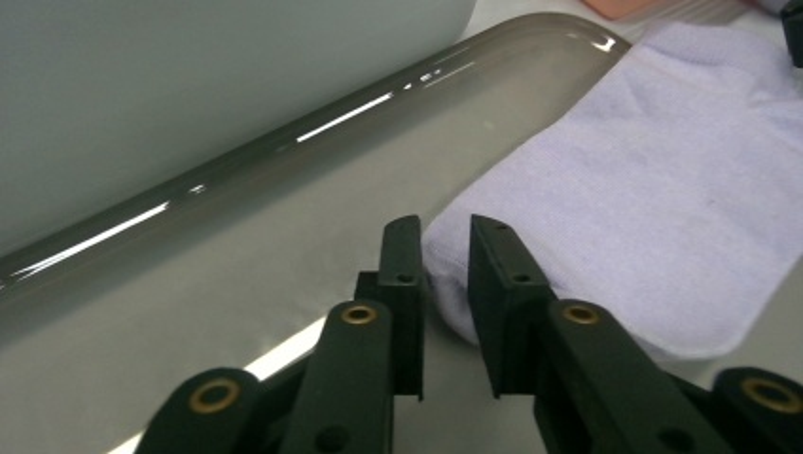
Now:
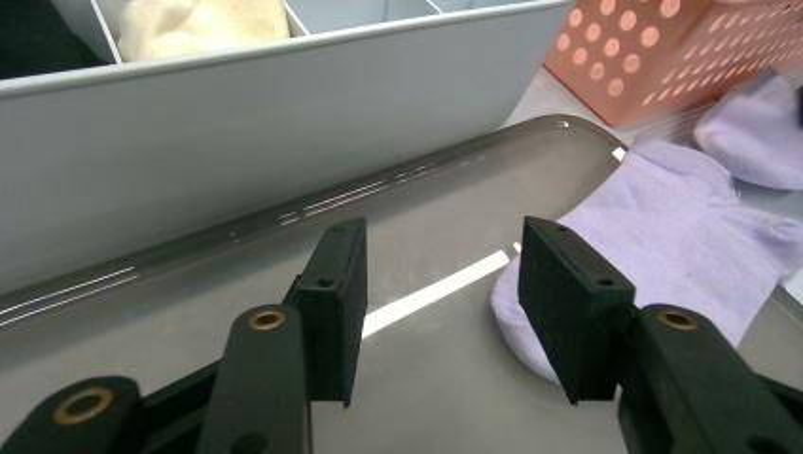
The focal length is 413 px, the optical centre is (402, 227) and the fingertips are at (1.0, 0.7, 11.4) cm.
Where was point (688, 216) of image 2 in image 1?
[716, 121]
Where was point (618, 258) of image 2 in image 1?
[608, 185]
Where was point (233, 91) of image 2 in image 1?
out of view
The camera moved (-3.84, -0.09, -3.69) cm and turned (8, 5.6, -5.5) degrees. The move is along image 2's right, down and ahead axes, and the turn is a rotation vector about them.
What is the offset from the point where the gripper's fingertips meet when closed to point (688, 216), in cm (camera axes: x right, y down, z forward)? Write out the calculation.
Match in image 1: (716, 121)
Lens distortion: small
With the camera's turn undone = (716, 121) rotated by (-8, -5.6, 5.5) degrees = (656, 211)
Shift in x = 656 − 688 = -32 px
Pixels from centre = 656 − 402 = 254 px
Depth = (focal length × move right − pixels from centre × move ahead) ÷ shift = (413 × (-3.84) − 254 × (-3.69)) ÷ (-32) = (-1585.92 − (-937.26)) ÷ (-32) = -648.66 ÷ (-32) = 20.3 cm
Right of the camera ≈ 14.2 cm
Down from the camera ≈ -0.5 cm
Offset = (right, down, depth) − fingertips = (14.2, -0.5, 20.3) − (1.0, 0.7, 11.4) = (13.2, -1.2, 8.9) cm
Between the fingers? no
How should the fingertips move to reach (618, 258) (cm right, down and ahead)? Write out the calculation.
Match in image 1: (608, 185)
Lens distortion: small
With the camera's turn undone = (608, 185) rotated by (-8, -5.6, 5.5) degrees = (560, 261)
Shift in x = 560 − 618 = -58 px
Pixels from centre = 560 − 402 = 158 px
Depth = (focal length × move right − pixels from centre × move ahead) ÷ shift = (413 × (-3.84) − 158 × (-3.69)) ÷ (-58) = (-1585.92 − (-583.02)) ÷ (-58) = -1002.9 ÷ (-58) = 17.3 cm
Right of the camera = (x − centre x) × depth ÷ focal length = (618 − 402) × 17.3 ÷ 413 = 9.0 cm
Down from the camera = (y − centre y) × depth ÷ focal length = (258 − 227) × 17.3 ÷ 413 = 1.3 cm
Offset = (right, down, depth) − fingertips = (9.0, 1.3, 17.3) − (1.0, 0.7, 11.4) = (8.0, 0.6, 5.9) cm
Between the fingers? no
